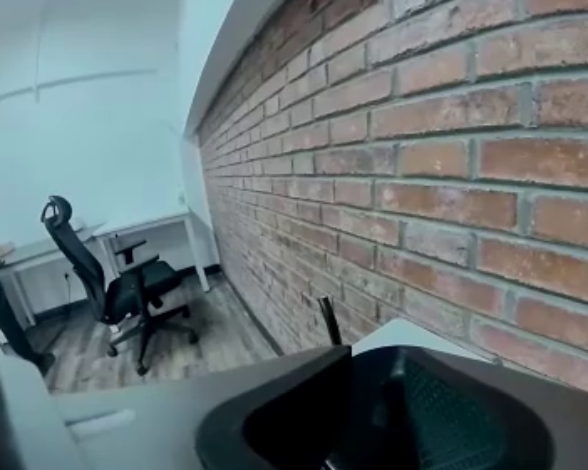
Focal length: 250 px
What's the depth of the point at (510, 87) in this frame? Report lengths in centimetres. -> 15.4
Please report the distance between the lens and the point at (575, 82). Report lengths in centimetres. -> 9.9
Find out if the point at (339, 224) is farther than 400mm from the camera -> Yes.
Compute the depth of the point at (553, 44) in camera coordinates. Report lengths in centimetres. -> 10.4
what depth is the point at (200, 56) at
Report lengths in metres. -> 0.843
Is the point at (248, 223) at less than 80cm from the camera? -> No.
